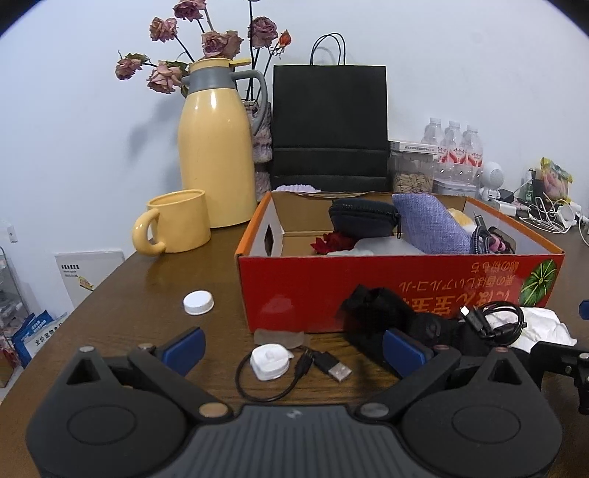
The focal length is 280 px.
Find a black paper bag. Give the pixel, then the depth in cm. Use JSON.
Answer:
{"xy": [330, 125], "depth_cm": 53.7}

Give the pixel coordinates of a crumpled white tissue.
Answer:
(545,327)

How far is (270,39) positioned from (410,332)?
55.6cm

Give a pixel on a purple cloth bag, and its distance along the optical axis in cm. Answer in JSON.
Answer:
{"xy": [434, 224], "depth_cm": 23.8}

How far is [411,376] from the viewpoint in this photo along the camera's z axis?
75mm

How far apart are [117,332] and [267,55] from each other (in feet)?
2.27

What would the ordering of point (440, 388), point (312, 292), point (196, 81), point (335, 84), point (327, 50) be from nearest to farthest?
1. point (440, 388)
2. point (312, 292)
3. point (196, 81)
4. point (335, 84)
5. point (327, 50)

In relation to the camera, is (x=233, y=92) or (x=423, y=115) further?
(x=423, y=115)

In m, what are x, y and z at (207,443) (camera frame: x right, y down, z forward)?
(-0.019, 0.038, 0.047)

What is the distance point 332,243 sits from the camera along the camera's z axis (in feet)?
1.00

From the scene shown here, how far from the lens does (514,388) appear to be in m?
0.06

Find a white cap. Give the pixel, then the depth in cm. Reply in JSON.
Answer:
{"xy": [199, 302], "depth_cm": 25.0}

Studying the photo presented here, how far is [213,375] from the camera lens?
0.18 meters

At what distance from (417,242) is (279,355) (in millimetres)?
177

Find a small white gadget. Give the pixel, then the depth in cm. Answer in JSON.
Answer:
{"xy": [269, 361], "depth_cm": 18.2}

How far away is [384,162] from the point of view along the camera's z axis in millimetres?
559

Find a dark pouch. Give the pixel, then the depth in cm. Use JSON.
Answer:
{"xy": [363, 217], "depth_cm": 25.4}

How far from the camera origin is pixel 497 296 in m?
0.20

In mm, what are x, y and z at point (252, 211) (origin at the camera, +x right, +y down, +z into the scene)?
(-79, -100, 498)

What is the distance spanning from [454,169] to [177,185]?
0.77 meters

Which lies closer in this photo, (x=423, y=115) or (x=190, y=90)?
(x=190, y=90)

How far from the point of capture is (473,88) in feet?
1.77

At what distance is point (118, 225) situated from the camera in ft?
2.53
